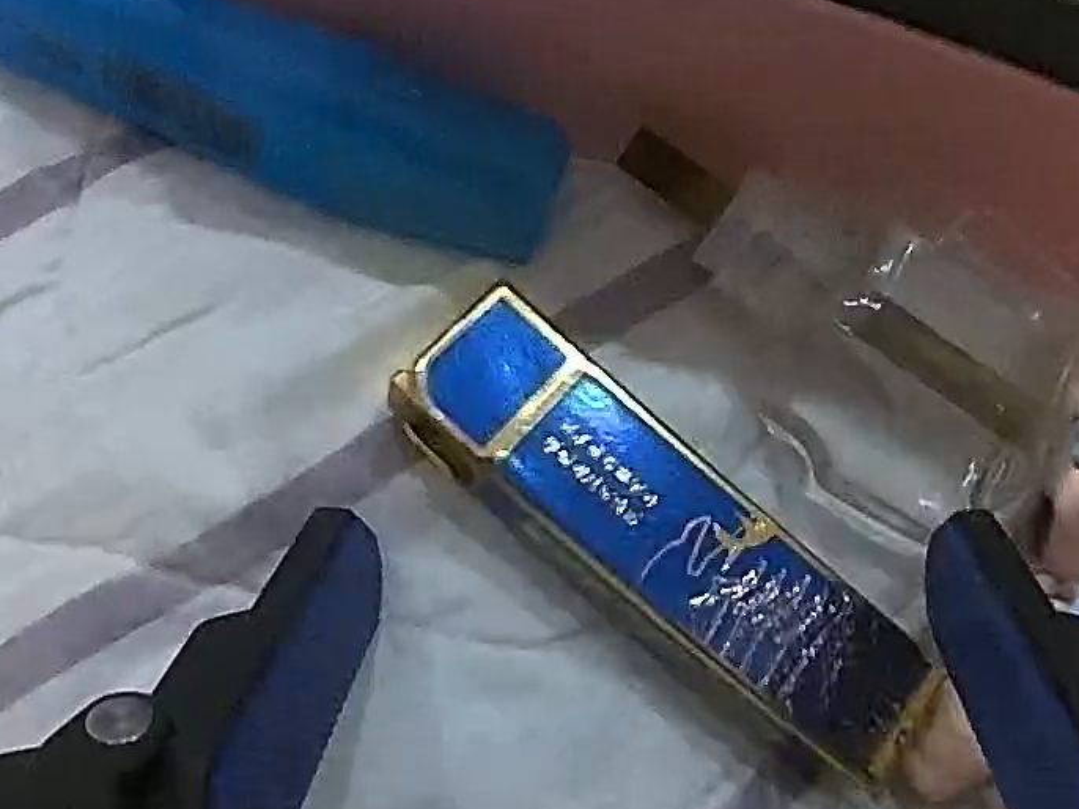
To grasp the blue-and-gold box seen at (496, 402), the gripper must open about 20 mm.
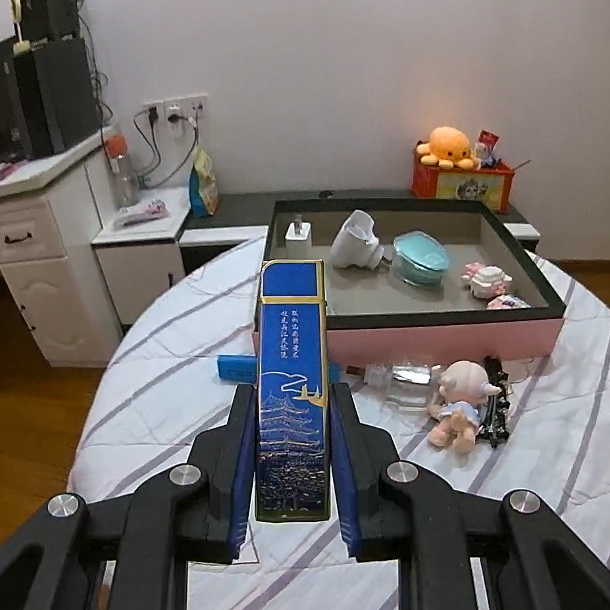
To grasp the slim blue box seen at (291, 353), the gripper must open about 20 mm.
